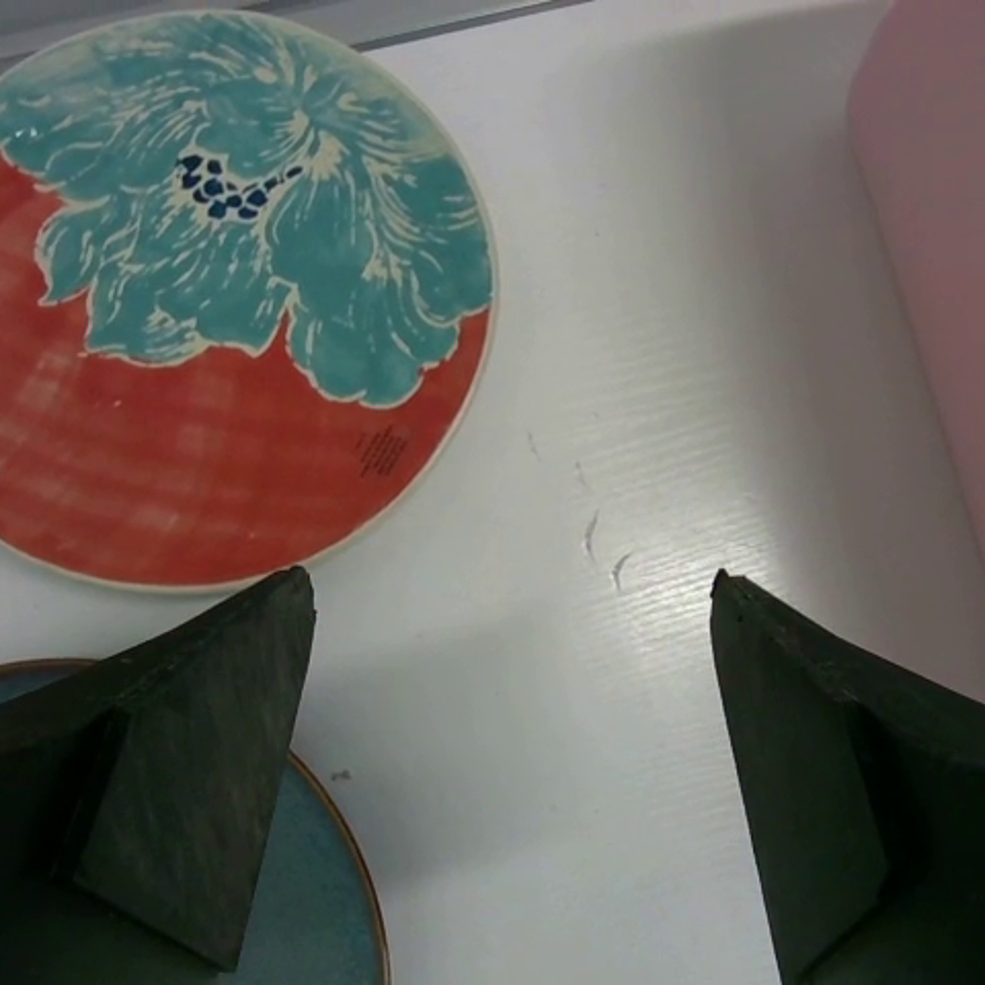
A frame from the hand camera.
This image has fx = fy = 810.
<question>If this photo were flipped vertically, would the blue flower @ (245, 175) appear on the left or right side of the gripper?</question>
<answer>left</answer>
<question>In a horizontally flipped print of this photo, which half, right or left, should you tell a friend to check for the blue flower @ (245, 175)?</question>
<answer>right</answer>
